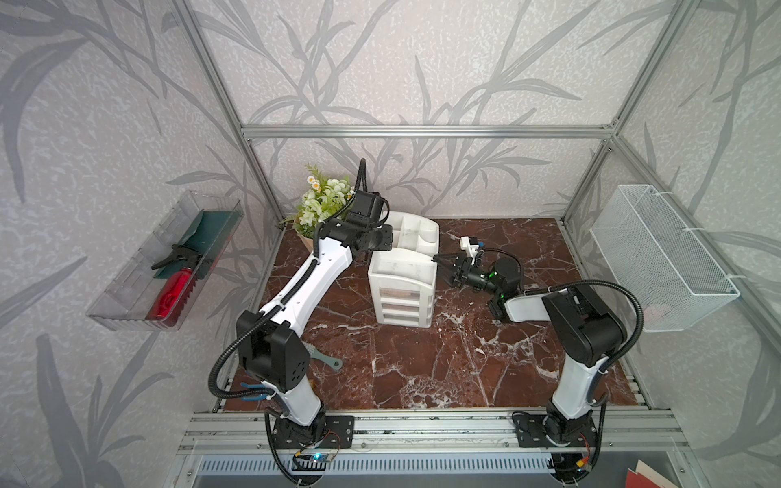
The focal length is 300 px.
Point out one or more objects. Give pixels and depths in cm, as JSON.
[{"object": "black clamp in tray", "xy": [191, 256], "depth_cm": 66.6}, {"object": "green card in tray", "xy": [211, 229], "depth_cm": 77.7}, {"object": "red brush in tray", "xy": [168, 307], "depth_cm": 56.6}, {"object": "white wire mesh basket", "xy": [678, 273], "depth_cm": 61.8}]
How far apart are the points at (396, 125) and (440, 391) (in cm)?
80.8
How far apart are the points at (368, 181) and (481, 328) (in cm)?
66.2
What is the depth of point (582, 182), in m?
1.11
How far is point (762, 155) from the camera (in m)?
0.58
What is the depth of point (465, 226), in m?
1.22
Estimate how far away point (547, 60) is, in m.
0.83
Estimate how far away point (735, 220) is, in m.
0.63
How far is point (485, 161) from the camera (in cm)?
107.8
